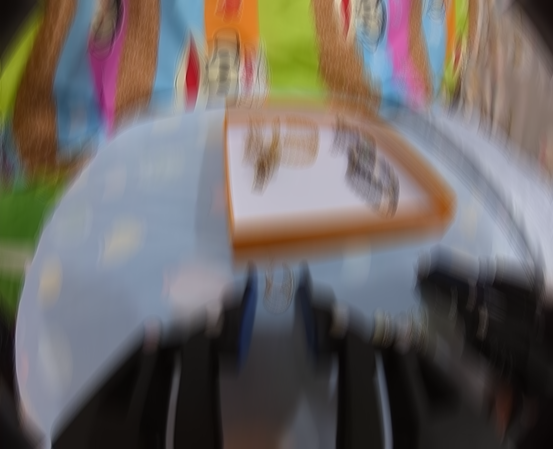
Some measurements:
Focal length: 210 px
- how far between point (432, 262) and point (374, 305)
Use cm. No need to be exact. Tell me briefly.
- roughly 6 centimeters
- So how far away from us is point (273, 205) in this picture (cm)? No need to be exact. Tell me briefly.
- Depth: 17 centimeters.
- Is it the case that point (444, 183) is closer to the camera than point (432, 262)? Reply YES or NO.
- NO.
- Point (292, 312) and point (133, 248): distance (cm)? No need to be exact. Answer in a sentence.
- My estimate is 12 centimeters.
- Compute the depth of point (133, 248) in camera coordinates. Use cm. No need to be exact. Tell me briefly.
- 13 centimeters or so.
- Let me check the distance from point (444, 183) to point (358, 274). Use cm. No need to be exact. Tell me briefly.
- 24 centimeters
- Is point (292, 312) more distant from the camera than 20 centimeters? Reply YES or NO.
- NO.
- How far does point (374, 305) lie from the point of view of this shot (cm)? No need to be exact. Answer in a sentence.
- Its depth is about 12 centimeters.
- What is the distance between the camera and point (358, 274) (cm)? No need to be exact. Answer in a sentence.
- I'd estimate 14 centimeters.
